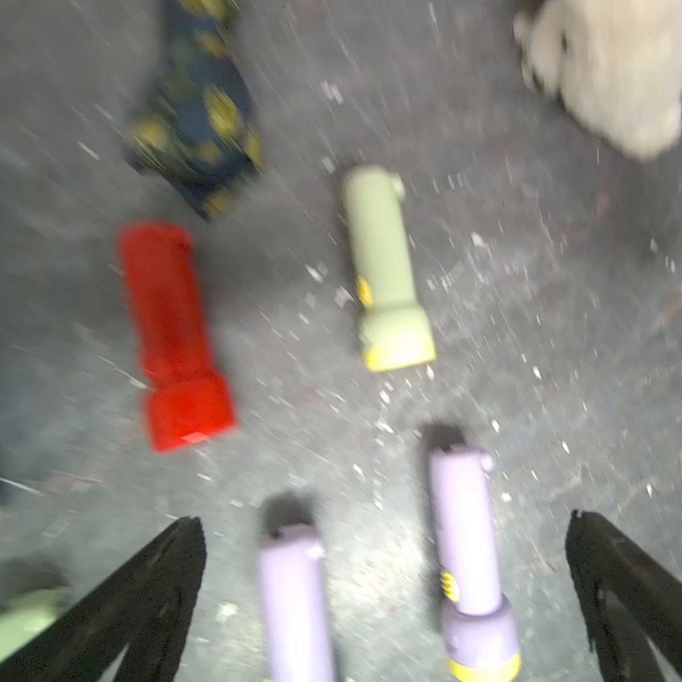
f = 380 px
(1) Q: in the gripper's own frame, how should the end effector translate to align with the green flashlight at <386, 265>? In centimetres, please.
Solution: 0.0 left, 1.4 up
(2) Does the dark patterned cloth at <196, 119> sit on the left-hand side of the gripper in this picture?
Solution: yes
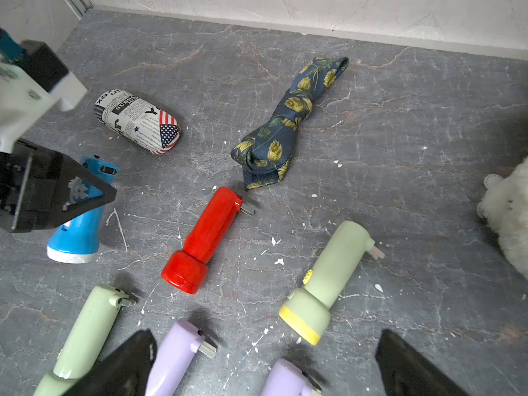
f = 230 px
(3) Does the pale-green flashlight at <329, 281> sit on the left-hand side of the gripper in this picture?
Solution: no
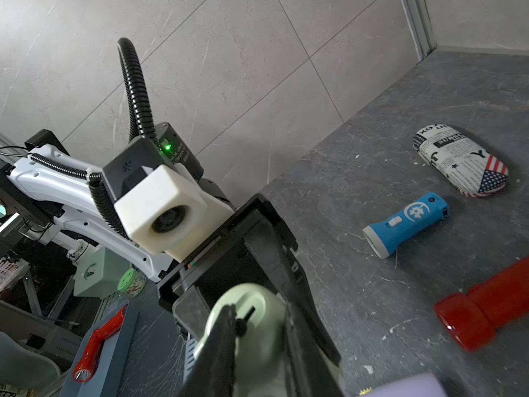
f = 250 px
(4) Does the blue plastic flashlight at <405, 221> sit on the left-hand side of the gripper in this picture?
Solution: no
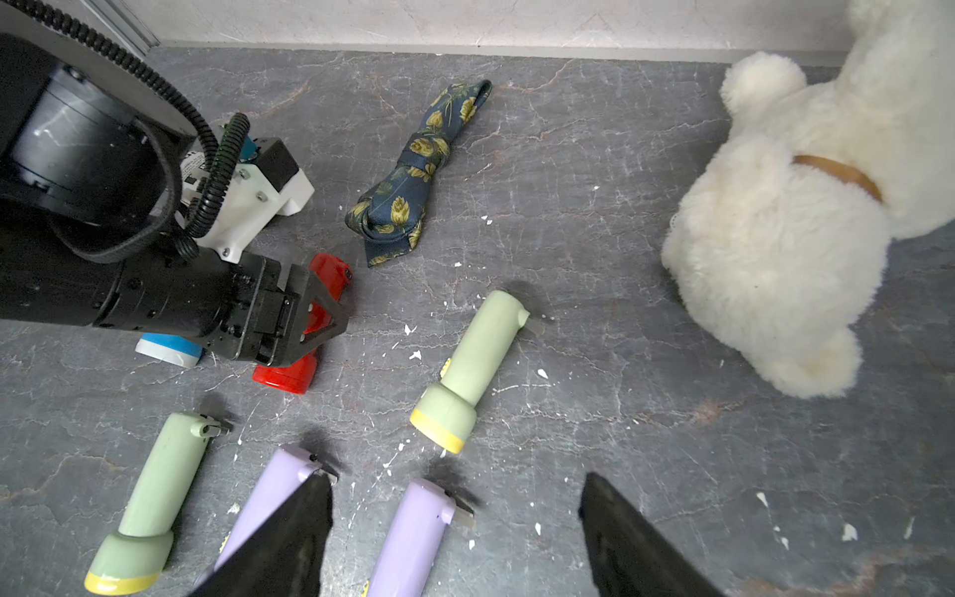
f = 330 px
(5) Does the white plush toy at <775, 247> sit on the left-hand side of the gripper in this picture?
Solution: no
